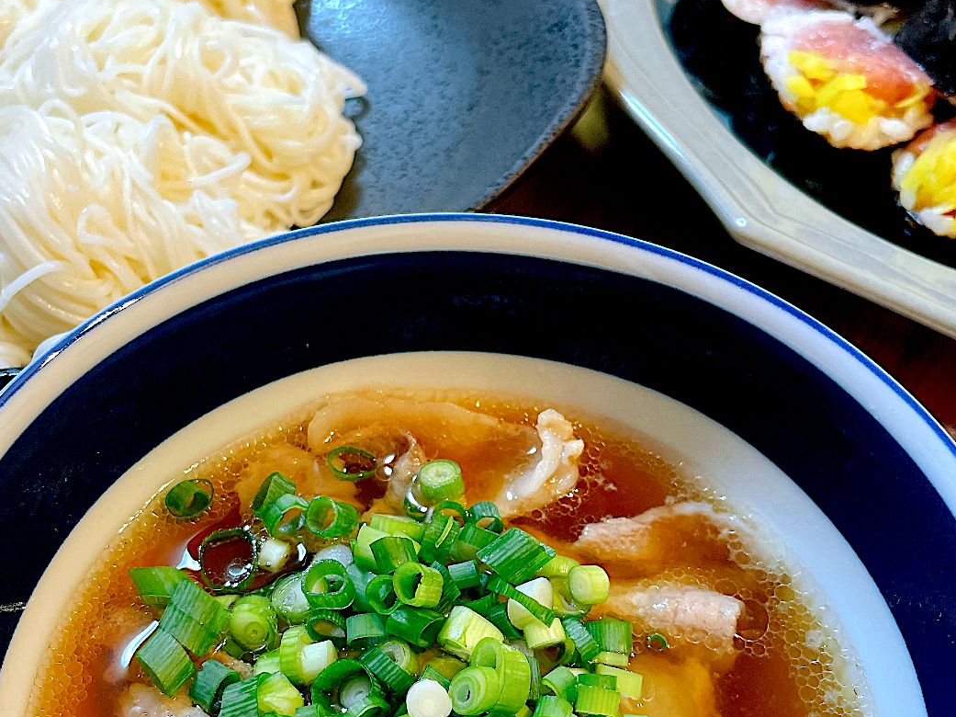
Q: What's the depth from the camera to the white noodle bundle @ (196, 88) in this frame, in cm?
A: ~30.8 cm
